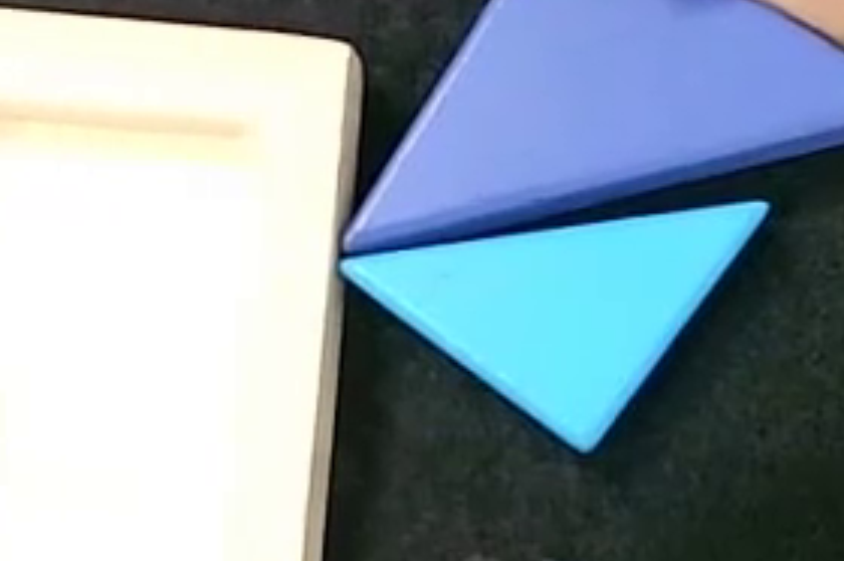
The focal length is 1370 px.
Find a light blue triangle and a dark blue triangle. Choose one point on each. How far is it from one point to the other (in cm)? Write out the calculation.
Light blue triangle: at (571, 309), depth ≈ 15.5 cm
Dark blue triangle: at (613, 82), depth ≈ 15.7 cm
Gap in the image plane ≈ 2.6 cm
Depth gap = 15.7 - 15.5 = 0.2 cm
Straight-line distance = √(gap in the image plane² + depth gap²) = √(2.6² + 0.2²) = 2.6 cm
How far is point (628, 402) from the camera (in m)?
0.160
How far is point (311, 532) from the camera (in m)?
0.156
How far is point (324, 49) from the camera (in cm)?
15.6
